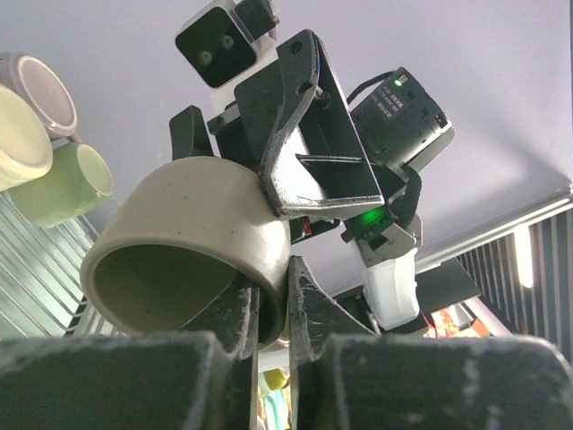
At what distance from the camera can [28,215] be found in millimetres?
449

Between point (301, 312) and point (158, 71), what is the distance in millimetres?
617

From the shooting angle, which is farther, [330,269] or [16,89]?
[330,269]

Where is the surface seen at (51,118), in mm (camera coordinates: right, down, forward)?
(-270, -110, 437)

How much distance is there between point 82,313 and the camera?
54.9 cm

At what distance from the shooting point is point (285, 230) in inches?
5.27

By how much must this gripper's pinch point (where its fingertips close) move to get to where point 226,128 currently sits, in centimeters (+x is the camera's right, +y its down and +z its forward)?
(-3.6, -7.3, 9.6)

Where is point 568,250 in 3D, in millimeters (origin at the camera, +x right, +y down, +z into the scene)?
(2135, 270, 2905)

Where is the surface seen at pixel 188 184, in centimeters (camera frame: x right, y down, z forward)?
(-3.0, -0.9, 11.6)

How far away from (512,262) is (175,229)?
13.918 feet

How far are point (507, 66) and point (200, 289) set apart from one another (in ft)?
2.51

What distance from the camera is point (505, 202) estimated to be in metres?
0.85

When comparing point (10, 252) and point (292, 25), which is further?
point (292, 25)

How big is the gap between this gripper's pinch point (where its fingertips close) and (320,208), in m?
0.03

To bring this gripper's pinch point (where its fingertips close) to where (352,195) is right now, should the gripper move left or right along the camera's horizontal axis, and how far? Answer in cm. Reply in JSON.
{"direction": "right", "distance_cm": 3.4}

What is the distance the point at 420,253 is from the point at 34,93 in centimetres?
76.7

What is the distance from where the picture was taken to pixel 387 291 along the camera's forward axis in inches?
16.95

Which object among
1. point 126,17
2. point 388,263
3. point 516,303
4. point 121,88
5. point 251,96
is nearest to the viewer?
point 251,96

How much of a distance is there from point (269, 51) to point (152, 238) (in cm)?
18.5

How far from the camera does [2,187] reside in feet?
1.19

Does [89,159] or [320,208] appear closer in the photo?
[320,208]

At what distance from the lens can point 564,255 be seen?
2.96 m

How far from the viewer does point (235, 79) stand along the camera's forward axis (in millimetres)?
252

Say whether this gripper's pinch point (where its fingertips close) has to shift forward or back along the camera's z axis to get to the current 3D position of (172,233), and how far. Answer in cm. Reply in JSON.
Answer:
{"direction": "back", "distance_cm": 5.0}

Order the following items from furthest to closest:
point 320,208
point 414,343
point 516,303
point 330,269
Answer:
point 516,303 → point 330,269 → point 320,208 → point 414,343

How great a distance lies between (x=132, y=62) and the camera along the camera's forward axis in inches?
23.58

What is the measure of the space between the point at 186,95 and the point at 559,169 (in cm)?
78.8
